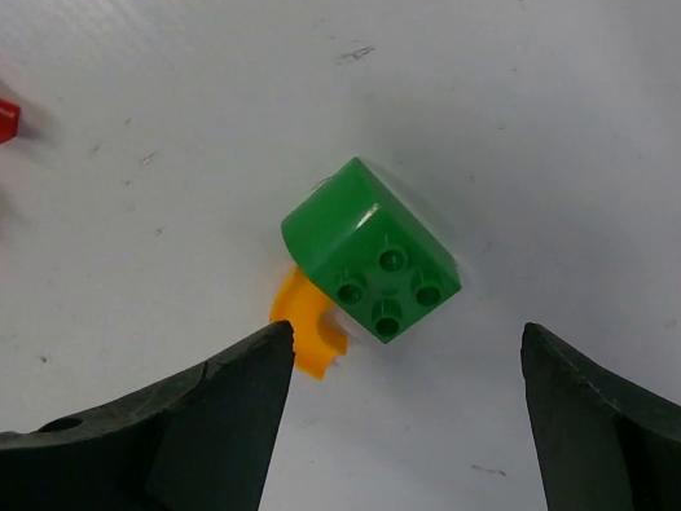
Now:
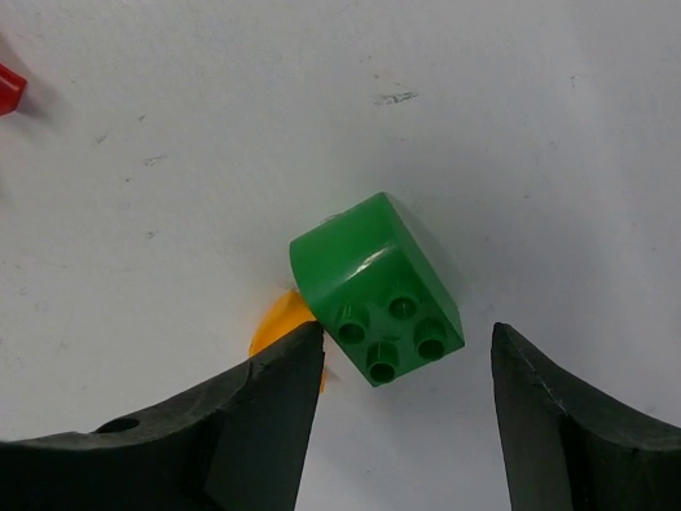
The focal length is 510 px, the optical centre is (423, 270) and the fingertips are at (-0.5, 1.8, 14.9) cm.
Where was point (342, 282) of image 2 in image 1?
[334, 249]
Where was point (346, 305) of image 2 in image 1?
[342, 269]
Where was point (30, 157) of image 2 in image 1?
[38, 178]
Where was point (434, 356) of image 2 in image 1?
[434, 303]
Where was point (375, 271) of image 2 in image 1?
[363, 234]
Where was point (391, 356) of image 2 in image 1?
[395, 310]
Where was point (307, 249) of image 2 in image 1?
[297, 224]
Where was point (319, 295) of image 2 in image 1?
[315, 264]
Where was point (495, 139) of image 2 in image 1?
[458, 77]
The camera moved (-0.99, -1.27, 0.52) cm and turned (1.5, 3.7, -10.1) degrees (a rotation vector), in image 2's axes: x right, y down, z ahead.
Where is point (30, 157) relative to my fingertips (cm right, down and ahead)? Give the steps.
Same point in image 1: (38, 178)
Lens distortion: small
With the camera's turn undone = (38, 178) rotated by (-1.5, -3.7, 10.1) degrees = (9, 115)
Disparity in y = 115 − 157 = -42 px
Pixels from centre = 115 − 270 = -155 px
Depth = (focal length × move down − pixels from centre × move ahead) / disparity = (510 × (-1.27) − (-155) × 0.52) / (-42) = (-647.7 − (-80.6)) / (-42) = -567.1 / (-42) = 13.5 cm
Right of the camera ≈ -10.6 cm
Down from the camera ≈ -3.0 cm
Offset = (right, down, depth) − fingertips = (-10.6, -3.0, 13.5) − (-0.5, 1.8, 14.9) = (-10.1, -4.8, -1.4) cm
Would closing now pinch that exact spot? no
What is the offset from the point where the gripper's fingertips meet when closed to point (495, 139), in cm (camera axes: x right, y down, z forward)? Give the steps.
Same point in image 1: (458, 77)
Lens distortion: small
With the camera's turn undone = (458, 77) rotated by (-1.5, -3.7, 10.1) degrees = (457, 99)
Disparity in y = 99 − 139 = -40 px
Pixels from centre = 99 − 270 = -171 px
Depth = (focal length × move down − pixels from centre × move ahead) / disparity = (510 × (-1.27) − (-171) × 0.52) / (-40) = (-647.7 − (-88.92)) / (-40) = -558.78 / (-40) = 14.0 cm
Right of the camera = (x − centre x) × depth / focal length = (495 − 423) × 14.0 / 510 = 2.0 cm
Down from the camera = (y − centre y) × depth / focal length = (139 − 270) × 14.0 / 510 = -3.6 cm
Offset = (right, down, depth) − fingertips = (2.0, -3.6, 14.0) − (-0.5, 1.8, 14.9) = (2.5, -5.4, -0.9) cm
Would closing now pinch that exact spot? no
